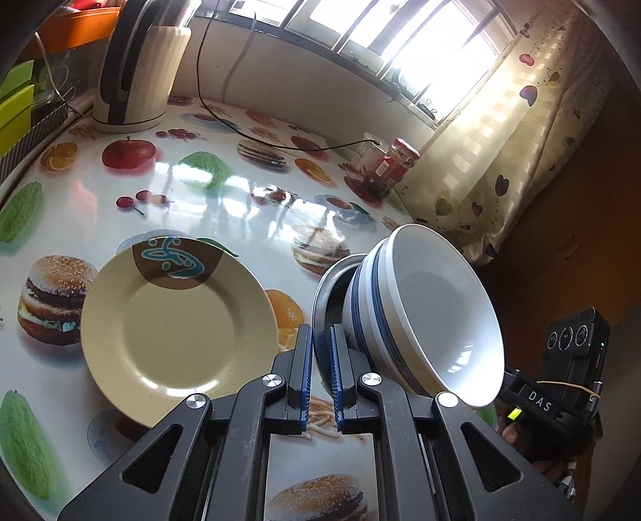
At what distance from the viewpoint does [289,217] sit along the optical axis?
31.9 cm

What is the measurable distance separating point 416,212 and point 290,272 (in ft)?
1.715

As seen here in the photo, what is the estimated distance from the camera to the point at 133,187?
21.1 cm

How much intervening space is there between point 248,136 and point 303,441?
1.533ft

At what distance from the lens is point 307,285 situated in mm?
267

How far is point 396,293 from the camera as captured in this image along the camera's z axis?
0.092m

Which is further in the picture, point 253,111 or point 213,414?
point 253,111

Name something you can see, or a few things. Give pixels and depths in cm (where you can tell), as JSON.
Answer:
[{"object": "cream plate", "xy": [176, 329], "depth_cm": 15.0}, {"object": "kettle", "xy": [136, 68]}, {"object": "steel plate", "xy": [329, 287], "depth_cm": 13.5}, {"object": "black cord", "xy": [281, 147]}, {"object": "red-lidded jar", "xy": [395, 166], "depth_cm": 45.4}, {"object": "fruit-print table", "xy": [224, 192], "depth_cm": 28.3}]

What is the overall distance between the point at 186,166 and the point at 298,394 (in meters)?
0.315

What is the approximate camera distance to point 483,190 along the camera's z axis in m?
0.614

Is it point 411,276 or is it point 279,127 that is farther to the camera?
point 279,127

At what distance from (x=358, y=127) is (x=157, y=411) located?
2.314 ft

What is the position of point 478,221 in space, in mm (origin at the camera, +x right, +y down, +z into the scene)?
(514, -154, 661)

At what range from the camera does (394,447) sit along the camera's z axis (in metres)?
0.047

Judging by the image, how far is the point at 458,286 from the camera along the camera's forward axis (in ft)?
0.499

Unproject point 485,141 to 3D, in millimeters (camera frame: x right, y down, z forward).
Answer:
(431, -330, 466)

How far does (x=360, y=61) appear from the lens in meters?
0.461

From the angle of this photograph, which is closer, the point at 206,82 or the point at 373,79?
the point at 206,82
